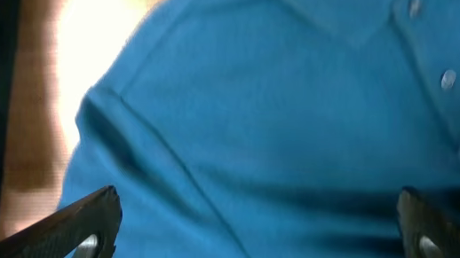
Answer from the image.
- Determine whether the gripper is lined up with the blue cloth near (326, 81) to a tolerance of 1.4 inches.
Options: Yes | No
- No
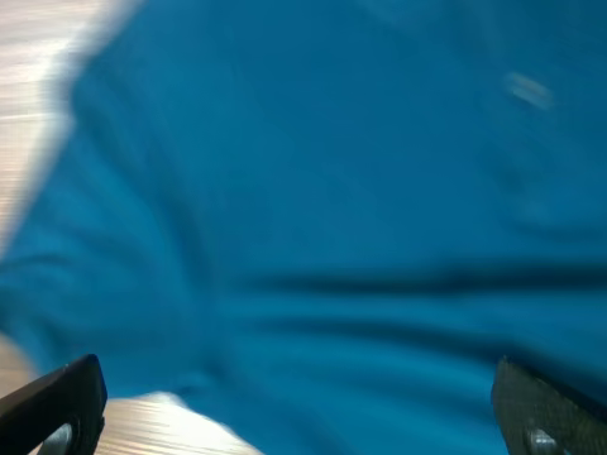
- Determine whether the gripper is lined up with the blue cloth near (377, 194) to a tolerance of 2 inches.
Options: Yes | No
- Yes
